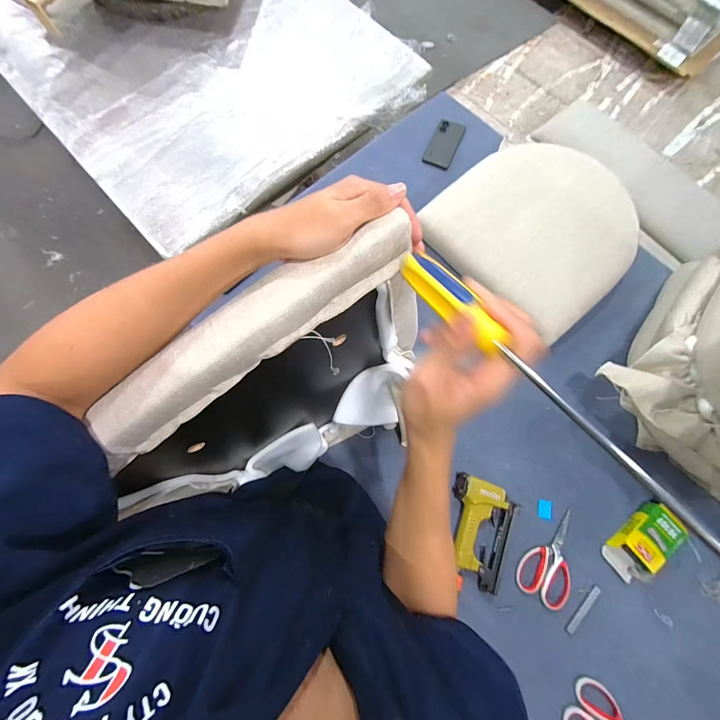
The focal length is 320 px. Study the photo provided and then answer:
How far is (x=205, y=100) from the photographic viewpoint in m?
0.939

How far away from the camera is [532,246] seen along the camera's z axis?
76.7 centimetres

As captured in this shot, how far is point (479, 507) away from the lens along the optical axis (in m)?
0.648

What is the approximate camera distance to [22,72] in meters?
0.949

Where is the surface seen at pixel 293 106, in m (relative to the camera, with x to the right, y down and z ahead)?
(-0.199, -0.763, 0.968)

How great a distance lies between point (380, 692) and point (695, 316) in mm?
848

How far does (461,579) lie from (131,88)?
153.9 cm

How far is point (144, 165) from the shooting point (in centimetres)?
88.4

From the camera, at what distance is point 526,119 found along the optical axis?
1906mm

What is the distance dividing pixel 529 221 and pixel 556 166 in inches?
6.23

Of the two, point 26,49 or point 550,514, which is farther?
point 26,49

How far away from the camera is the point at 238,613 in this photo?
18.3 cm

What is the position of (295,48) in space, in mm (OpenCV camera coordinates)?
(-204, -985, 1016)

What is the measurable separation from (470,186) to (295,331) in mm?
683

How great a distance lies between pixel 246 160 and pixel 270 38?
45.7 centimetres

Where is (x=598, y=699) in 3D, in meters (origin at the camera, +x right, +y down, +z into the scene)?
(0.434, 0.617, 0.585)

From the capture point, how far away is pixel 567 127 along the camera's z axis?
177.3 cm

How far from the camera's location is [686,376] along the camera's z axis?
601 mm

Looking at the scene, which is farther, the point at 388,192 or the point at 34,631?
the point at 388,192

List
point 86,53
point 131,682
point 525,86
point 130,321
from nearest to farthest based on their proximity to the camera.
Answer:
1. point 131,682
2. point 130,321
3. point 86,53
4. point 525,86

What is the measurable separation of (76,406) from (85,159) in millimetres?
992

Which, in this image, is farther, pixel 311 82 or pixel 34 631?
pixel 311 82

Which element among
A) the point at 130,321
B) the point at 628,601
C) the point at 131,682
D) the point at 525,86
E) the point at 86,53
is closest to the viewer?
the point at 131,682
